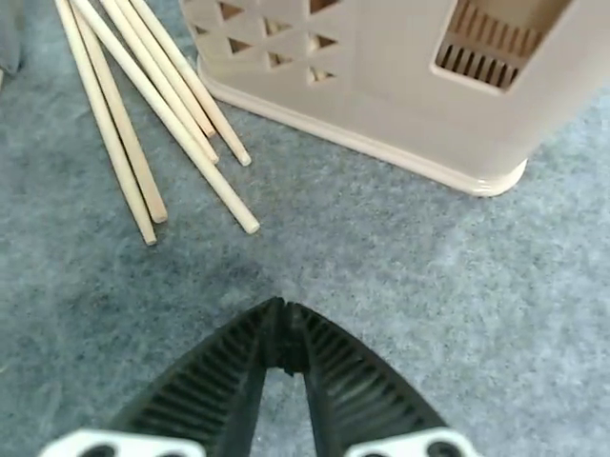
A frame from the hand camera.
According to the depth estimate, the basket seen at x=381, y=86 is 13.9 cm from the camera.
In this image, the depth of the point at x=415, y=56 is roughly 12.2 cm.
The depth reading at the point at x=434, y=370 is 15.0 cm.
